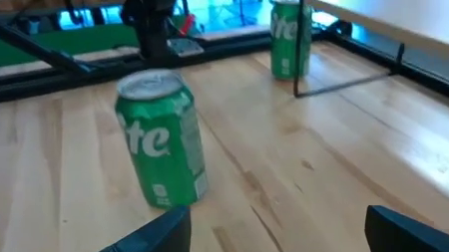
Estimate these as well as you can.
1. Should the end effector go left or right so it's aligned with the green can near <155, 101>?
Left.
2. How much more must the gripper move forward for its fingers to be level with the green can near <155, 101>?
15.5cm.
